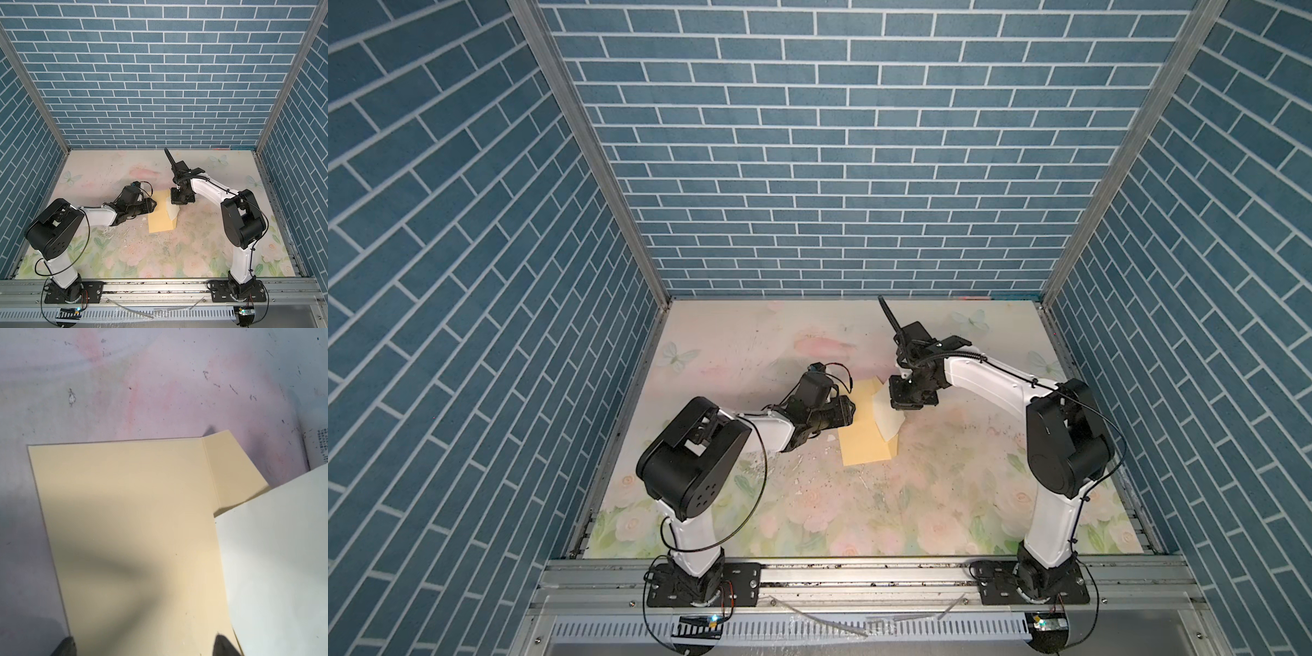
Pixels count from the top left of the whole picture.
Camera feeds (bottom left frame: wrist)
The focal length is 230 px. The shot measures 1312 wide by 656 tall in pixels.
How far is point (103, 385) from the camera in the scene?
0.425ft

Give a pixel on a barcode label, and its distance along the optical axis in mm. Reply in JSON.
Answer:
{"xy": [325, 446], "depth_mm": 236}

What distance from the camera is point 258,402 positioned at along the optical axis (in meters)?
0.221

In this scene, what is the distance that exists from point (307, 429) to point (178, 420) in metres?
0.159

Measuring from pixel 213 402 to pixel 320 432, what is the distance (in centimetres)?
12.3

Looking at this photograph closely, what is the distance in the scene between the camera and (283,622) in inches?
5.60

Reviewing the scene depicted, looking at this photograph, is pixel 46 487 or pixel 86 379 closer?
pixel 46 487

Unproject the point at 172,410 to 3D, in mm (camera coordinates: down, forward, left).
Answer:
(-48, 156, -4)

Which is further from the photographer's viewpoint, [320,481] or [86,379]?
[320,481]

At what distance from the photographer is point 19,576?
8.7 cm

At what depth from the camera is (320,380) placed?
32.0cm

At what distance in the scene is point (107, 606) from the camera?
104 mm

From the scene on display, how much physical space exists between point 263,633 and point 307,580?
4.0cm

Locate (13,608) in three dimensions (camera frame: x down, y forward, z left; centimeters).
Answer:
(4.2, 8.3, 5.8)

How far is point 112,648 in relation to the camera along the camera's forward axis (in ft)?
0.333

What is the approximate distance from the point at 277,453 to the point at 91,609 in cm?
19.8

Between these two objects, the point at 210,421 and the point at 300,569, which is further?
the point at 210,421

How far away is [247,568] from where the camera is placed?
5.86 inches
